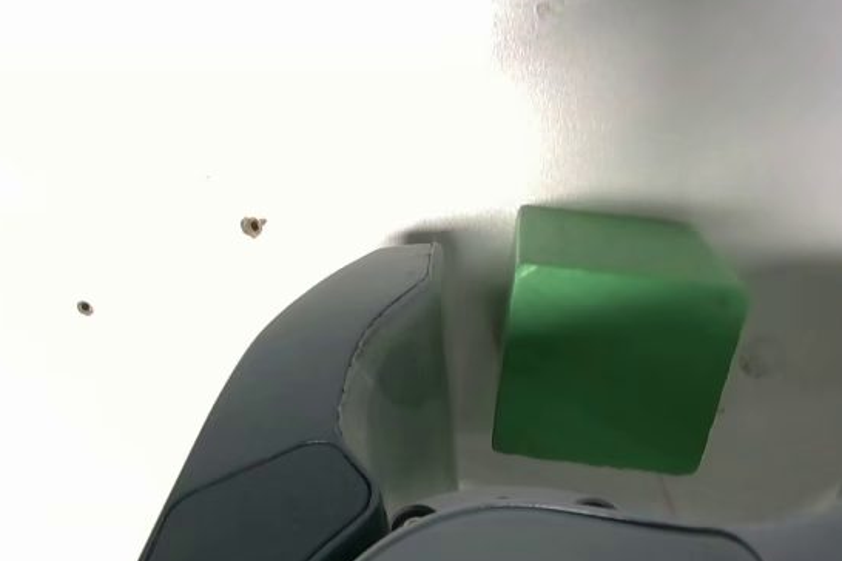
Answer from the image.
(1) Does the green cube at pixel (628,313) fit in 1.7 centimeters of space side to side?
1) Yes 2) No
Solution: 2
